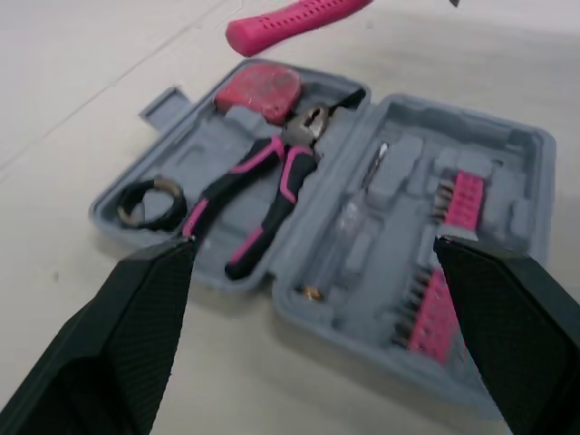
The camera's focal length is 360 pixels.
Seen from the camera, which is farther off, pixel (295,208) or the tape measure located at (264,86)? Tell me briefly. The tape measure located at (264,86), by depth.
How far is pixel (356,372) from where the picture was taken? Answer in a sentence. I'd say 17.1 centimeters.
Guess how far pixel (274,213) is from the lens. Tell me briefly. About 21.4 centimeters from the camera.
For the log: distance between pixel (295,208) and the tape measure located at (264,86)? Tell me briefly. Roughly 13.1 centimeters in a straight line.
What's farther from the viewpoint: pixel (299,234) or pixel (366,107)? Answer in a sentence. Pixel (366,107), it's more distant.
